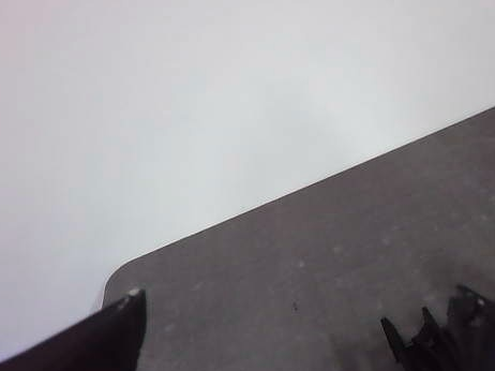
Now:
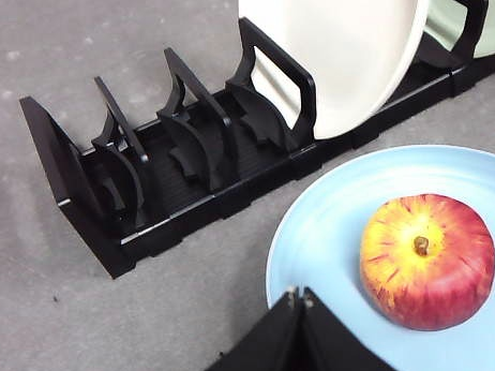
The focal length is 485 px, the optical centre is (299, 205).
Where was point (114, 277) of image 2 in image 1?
out of view
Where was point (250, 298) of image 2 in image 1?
out of view
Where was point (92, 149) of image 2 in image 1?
[411, 343]
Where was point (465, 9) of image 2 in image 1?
out of view
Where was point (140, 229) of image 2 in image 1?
out of view
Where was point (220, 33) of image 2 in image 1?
[482, 242]
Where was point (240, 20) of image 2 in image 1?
out of view
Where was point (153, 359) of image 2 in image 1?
out of view
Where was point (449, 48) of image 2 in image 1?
out of view
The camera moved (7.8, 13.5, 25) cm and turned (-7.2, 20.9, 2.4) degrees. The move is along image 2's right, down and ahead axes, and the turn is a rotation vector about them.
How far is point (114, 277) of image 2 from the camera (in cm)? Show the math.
Match in image 1: out of view, so can't triangulate
Estimated depth ≈ 32.7 cm
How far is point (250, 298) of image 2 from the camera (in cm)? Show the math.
Match in image 1: out of view, so can't triangulate
Estimated depth ≈ 31.0 cm
